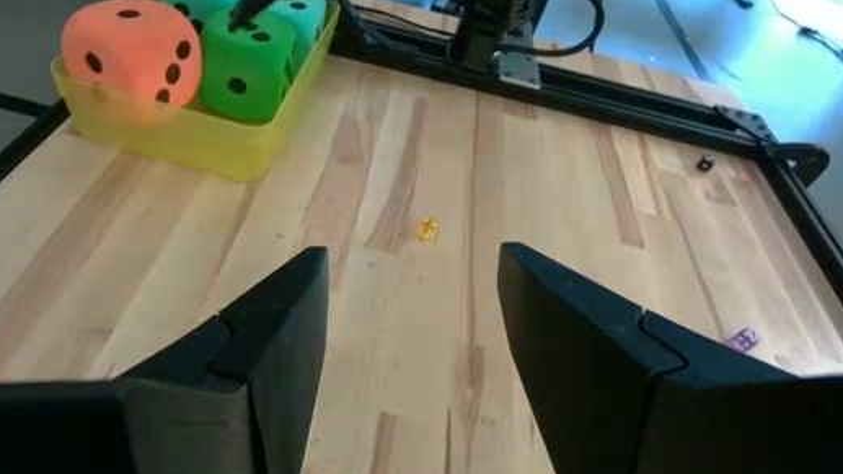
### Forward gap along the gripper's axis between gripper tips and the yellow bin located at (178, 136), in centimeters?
roughly 31.4cm

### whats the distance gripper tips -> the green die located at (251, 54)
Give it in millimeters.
roughly 376mm

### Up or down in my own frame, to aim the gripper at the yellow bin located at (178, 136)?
down

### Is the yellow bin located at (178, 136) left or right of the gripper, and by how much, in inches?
left: 6.6in

